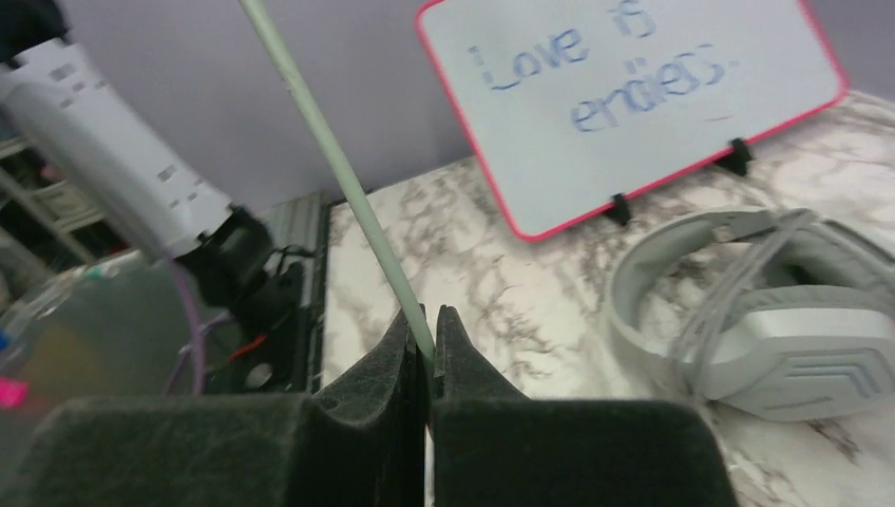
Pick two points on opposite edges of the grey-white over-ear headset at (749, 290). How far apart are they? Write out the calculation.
True size ≈ 15.3 cm
Opposite edges: (749, 207), (749, 411)
Size in pixels = 411 − 207 = 204 px
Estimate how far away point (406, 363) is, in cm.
9.7
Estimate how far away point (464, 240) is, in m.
0.574
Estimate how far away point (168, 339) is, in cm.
59.4
